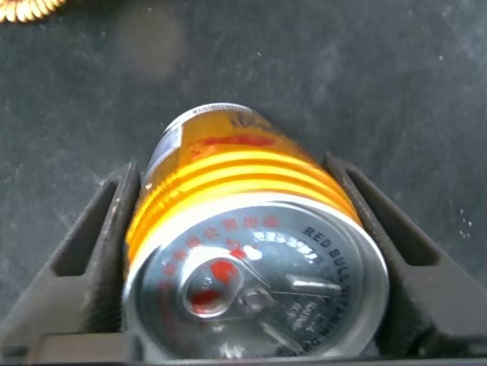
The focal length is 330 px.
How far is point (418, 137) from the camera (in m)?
0.183
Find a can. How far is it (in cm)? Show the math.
Position in the image: (256, 283)
Opposite edges: (127, 233), (361, 227)
Size in pixels = √((361 − 127)² + (233 − 227)²) = 234 px
Physical size ≈ 5.3 cm
Distance from the camera = focal length × physical size ÷ size in pixels = 330 × 5.3 ÷ 234 = 7.5 cm
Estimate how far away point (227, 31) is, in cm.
15.7
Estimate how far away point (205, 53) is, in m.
0.157
